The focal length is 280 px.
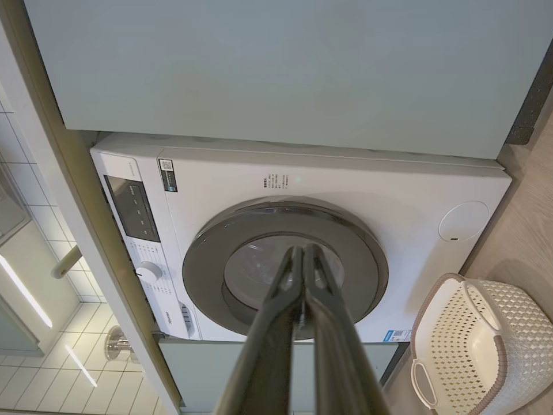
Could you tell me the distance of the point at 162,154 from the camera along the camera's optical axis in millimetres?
539

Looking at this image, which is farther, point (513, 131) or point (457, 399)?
point (457, 399)

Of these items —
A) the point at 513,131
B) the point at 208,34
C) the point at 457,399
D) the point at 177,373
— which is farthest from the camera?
the point at 177,373

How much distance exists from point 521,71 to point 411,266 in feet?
1.514

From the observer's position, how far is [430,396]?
58.4 cm

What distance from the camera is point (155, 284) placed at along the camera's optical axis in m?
0.731

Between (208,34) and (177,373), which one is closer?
(208,34)

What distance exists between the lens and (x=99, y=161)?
57.7 centimetres

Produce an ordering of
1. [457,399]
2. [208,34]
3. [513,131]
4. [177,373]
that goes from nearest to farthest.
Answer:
[208,34] → [513,131] → [457,399] → [177,373]

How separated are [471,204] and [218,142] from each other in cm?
54.4

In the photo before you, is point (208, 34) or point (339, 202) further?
point (339, 202)

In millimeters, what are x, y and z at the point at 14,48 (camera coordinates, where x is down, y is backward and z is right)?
(-240, -432, -396)

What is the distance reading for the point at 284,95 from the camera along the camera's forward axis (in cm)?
46.2

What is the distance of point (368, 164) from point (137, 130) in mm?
426

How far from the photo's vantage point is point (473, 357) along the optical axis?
2.038 feet

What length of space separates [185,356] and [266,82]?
85.9 centimetres

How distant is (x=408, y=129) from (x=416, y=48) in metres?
0.132

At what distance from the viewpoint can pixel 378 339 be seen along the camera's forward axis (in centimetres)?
87.0

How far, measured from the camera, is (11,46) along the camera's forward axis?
0.429 m

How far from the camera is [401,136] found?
48.9 centimetres

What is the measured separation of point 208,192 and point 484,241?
25.76 inches

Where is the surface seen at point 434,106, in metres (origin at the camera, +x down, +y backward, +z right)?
(-0.176, -0.456, 0.275)

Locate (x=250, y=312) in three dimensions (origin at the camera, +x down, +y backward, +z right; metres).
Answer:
(0.282, -0.755, -0.068)
